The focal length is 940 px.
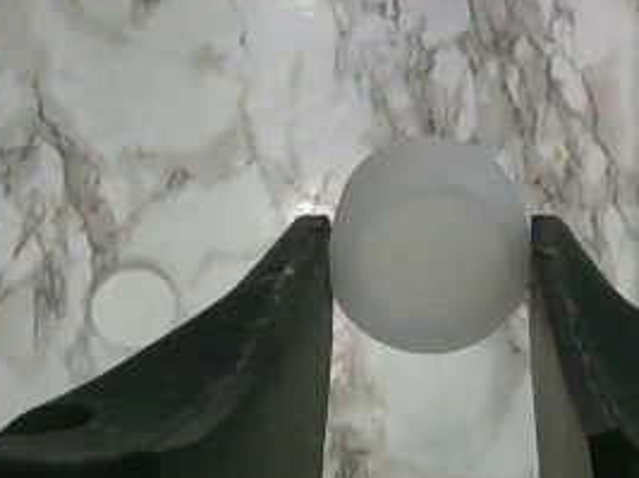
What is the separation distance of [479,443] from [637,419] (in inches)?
18.32

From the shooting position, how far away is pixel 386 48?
1.571ft

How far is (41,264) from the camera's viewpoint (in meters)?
0.474

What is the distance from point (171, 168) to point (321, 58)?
0.300ft

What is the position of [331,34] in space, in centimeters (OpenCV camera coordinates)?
(0.6, -10.3, 47.4)

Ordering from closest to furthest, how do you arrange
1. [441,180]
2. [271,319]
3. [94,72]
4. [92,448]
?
[92,448]
[271,319]
[441,180]
[94,72]

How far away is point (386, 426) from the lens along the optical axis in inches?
20.14

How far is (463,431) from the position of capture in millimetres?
519

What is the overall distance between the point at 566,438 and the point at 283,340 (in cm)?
3.2

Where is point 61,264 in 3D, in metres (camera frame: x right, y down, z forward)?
(-0.120, 0.010, 0.475)

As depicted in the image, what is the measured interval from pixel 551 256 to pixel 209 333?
0.046 metres

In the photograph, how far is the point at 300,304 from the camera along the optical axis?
0.386ft

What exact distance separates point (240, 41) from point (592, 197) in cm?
20.8

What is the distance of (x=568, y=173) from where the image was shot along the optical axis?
50.4 centimetres

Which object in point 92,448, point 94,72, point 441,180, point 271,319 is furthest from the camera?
point 94,72

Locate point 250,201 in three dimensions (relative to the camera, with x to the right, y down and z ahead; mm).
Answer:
(-34, -19, 482)

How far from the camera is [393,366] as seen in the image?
50.7 centimetres

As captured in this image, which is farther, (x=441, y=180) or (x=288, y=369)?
(x=441, y=180)

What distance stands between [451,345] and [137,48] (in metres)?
0.348

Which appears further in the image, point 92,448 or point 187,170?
point 187,170

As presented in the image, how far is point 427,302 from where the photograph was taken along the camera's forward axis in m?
0.147

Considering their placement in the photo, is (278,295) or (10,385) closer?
(278,295)

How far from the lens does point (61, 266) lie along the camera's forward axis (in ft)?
1.558
